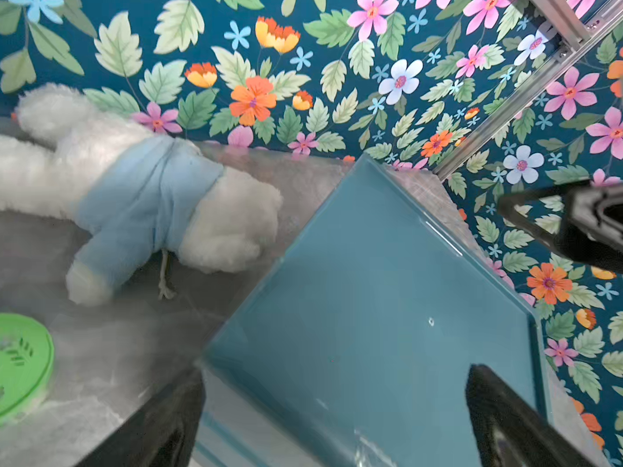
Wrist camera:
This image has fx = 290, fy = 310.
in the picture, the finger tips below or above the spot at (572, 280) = below
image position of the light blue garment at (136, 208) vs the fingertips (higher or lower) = higher
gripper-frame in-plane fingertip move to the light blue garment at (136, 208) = 19.1cm left, 3.2cm down
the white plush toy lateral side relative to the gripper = left
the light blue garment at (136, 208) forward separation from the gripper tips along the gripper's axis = 18.6cm
